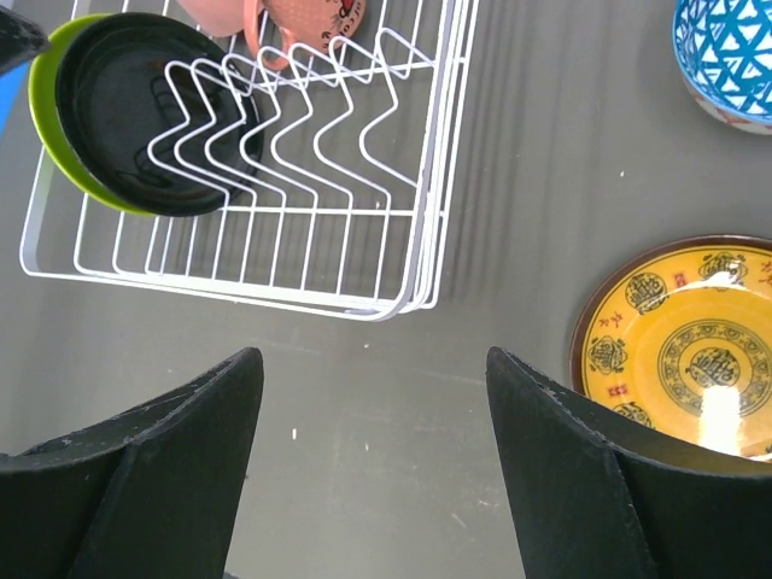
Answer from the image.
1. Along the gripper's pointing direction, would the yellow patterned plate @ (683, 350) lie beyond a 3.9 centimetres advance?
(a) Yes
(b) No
a
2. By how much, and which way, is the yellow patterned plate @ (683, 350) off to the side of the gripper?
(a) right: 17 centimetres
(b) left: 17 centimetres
a
